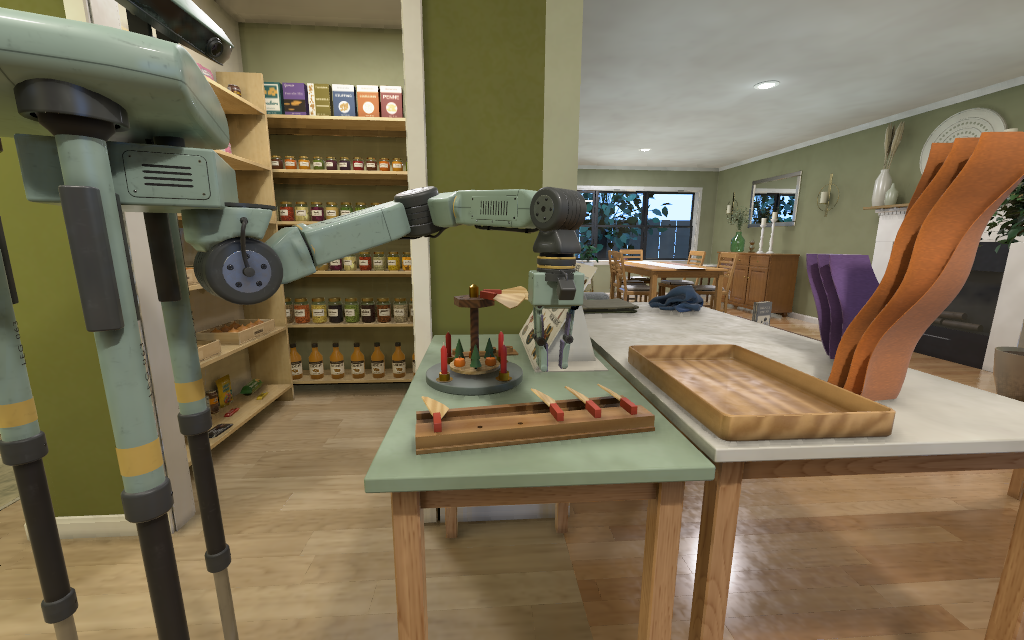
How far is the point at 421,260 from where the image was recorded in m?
1.43

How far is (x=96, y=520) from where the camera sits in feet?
5.00

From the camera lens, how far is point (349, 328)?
309.4 cm

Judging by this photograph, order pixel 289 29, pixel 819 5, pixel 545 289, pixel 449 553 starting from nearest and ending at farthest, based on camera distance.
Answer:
pixel 545 289 → pixel 449 553 → pixel 819 5 → pixel 289 29

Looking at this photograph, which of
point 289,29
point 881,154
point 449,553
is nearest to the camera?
point 449,553

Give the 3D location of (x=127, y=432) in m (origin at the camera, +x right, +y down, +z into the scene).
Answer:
(-0.504, 0.148, 0.545)

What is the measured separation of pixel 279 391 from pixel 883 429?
9.589 feet

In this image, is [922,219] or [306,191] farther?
[306,191]

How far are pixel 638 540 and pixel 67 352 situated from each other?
6.920ft

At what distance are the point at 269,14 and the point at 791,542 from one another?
386.1 centimetres

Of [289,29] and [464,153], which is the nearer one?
[464,153]

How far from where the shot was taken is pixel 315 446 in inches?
87.33

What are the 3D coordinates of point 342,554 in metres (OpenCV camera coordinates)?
(-0.596, 0.824, 1.460)

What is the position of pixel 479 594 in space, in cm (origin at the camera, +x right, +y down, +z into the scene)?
(-10.2, 85.8, 129.9)

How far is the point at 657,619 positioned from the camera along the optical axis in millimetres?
699

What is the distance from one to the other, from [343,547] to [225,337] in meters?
1.40

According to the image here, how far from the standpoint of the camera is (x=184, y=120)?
1.844ft

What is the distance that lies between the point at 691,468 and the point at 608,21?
294.3cm

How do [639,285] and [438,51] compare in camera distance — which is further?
[639,285]

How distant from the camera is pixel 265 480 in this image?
1903 millimetres

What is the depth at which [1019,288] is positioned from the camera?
3.38m

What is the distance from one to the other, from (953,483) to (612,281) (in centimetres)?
472.0

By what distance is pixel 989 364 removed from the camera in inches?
140.89
